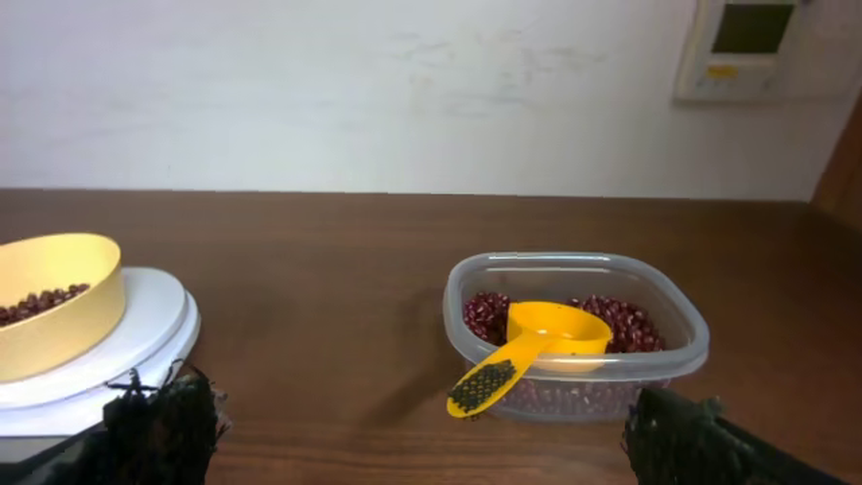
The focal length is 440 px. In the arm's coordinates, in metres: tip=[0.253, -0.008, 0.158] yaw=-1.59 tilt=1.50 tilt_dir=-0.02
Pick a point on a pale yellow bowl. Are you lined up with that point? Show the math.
Pale yellow bowl: at (61, 260)
Spot straight below the gripper: below the picture
Offset right in the picture ≈ -0.287 m
Offset up in the picture ≈ 0.220 m
Picture right, in the arm's axes = (cos(yaw), sin(yaw)) = (cos(-1.59), sin(-1.59)) = (-0.019, -1.000)
Picture up, in the arm's axes = (-sin(yaw), cos(yaw)) = (1.000, -0.019)
Move = offset right × picture right + offset up × picture up = -0.287 × (-0.019, -1.000) + 0.220 × (1.000, -0.019) = (0.225, 0.283) m
Goal = tip + move = (0.253, -0.008) + (0.225, 0.283) = (0.478, 0.275) m
Distance to move = √(0.225² + 0.283²) = 0.362 m
Lined up (within 0.02 m)? 0.362 ≥ 0.02, so no
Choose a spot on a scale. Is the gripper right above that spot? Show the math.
Scale: at (51, 403)
Spot straight below the gripper: below the picture
Offset right in the picture ≈ -0.234 m
Offset up in the picture ≈ 0.120 m
Picture right, in the arm's axes = (cos(yaw), sin(yaw)) = (cos(-1.59), sin(-1.59)) = (-0.019, -1.000)
Picture up, in the arm's axes = (-sin(yaw), cos(yaw)) = (1.000, -0.019)
Move = offset right × picture right + offset up × picture up = -0.234 × (-0.019, -1.000) + 0.120 × (1.000, -0.019) = (0.124, 0.232) m
Goal = tip + move = (0.253, -0.008) + (0.124, 0.232) = (0.377, 0.224) m
Distance to move = √(0.124² + 0.232²) = 0.263 m
Lined up (within 0.02 m)? 0.263 ≥ 0.02, so no
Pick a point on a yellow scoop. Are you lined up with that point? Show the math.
Yellow scoop: at (548, 322)
Spot straight below the gripper: below the picture
Offset right in the picture ≈ 0.083 m
Offset up in the picture ≈ 0.169 m
Picture right, in the arm's axes = (cos(yaw), sin(yaw)) = (cos(-1.59), sin(-1.59)) = (-0.019, -1.000)
Picture up, in the arm's axes = (-sin(yaw), cos(yaw)) = (1.000, -0.019)
Move = offset right × picture right + offset up × picture up = 0.083 × (-0.019, -1.000) + 0.169 × (1.000, -0.019) = (0.167, -0.086) m
Goal = tip + move = (0.253, -0.008) + (0.167, -0.086) = (0.420, -0.094) m
Distance to move = √(0.167² + (-0.086)²) = 0.188 m
Lined up (within 0.02 m)? 0.188 ≥ 0.02, so no
